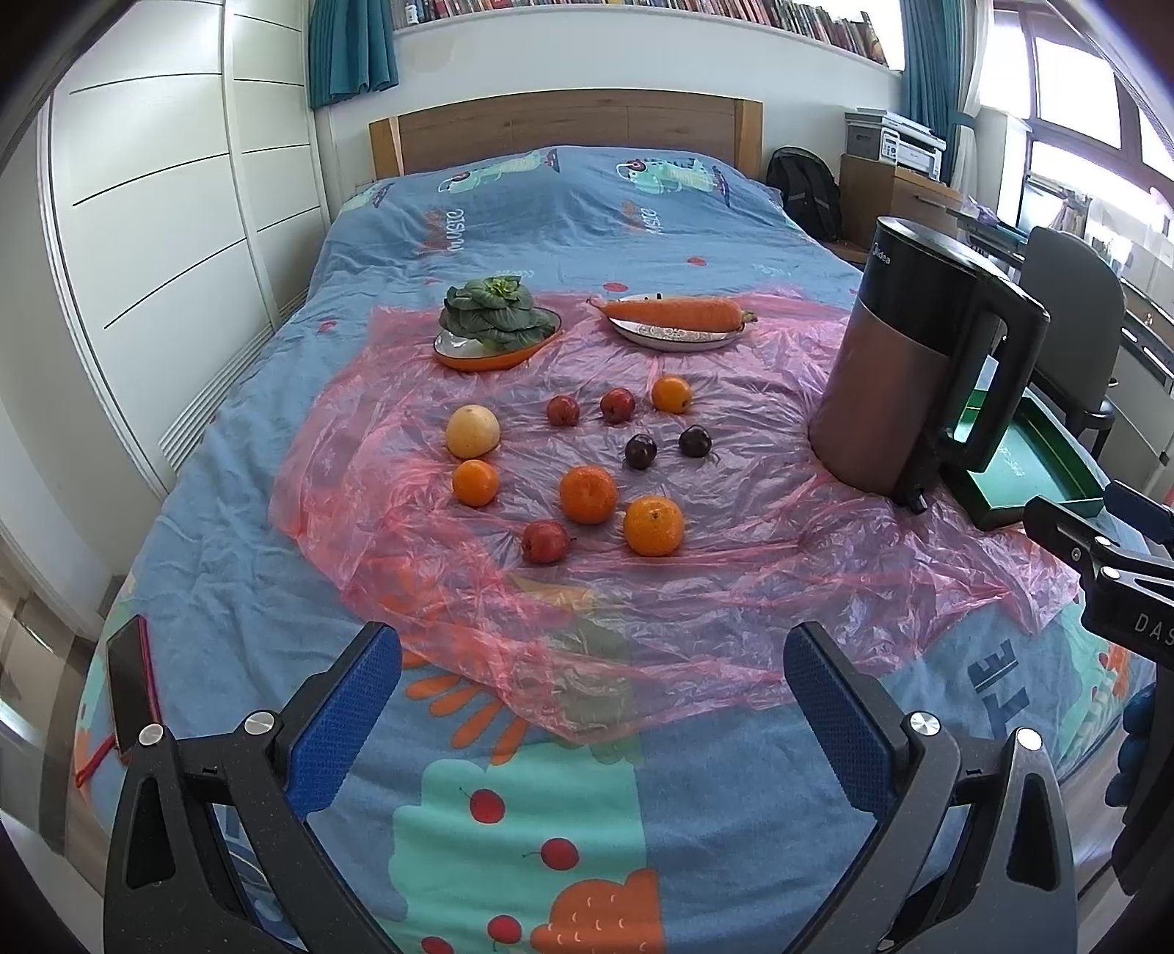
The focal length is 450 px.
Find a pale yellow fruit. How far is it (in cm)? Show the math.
Pixel: (475, 432)
Edge pixels: (447, 443), (496, 419)
Size in the image = √((496 - 447)² + (443 - 419)²) = 55 px
Physical size ≈ 5.1 cm
Distance = focal length · physical size / size in the image = 450 · 5.1 / 55 = 41.7 cm
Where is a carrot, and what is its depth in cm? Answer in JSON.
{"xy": [666, 312], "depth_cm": 55.1}
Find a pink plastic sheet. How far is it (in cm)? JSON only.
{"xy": [605, 643], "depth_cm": 27.3}
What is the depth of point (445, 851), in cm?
18.1
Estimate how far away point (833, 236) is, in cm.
146.6
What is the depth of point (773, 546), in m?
0.32
